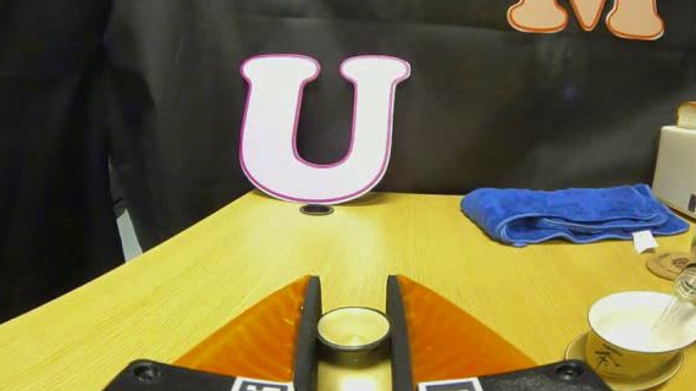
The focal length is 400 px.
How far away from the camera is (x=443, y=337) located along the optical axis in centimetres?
11.3

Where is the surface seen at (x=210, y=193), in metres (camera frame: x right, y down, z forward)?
(-0.251, 0.004, 0.691)

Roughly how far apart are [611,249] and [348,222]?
1.184 ft

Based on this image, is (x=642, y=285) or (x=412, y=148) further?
(x=412, y=148)

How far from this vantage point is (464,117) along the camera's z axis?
0.65 m

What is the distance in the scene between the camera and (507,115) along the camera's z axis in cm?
63.0

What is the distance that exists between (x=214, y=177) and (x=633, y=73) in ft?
2.62

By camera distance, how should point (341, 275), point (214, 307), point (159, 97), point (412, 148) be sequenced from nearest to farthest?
1. point (214, 307)
2. point (341, 275)
3. point (159, 97)
4. point (412, 148)

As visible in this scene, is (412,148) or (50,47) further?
(412,148)

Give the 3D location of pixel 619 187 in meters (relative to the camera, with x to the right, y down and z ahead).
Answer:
(0.465, 0.013, 0.563)

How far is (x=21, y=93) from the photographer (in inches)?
15.47

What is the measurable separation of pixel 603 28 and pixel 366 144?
486mm

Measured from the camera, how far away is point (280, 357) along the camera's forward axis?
0.10 metres

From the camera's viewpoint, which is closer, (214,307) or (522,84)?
(214,307)

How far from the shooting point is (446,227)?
1.794 feet

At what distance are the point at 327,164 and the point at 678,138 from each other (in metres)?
0.63

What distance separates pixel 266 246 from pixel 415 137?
14.11 inches

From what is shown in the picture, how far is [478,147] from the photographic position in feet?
2.18

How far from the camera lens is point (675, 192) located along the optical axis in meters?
0.49

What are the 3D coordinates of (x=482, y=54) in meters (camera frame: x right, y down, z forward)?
(0.231, -0.261, 0.591)

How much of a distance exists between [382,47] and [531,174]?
0.38 meters

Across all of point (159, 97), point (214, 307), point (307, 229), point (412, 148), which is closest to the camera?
point (214, 307)

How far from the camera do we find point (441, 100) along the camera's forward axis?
644 mm
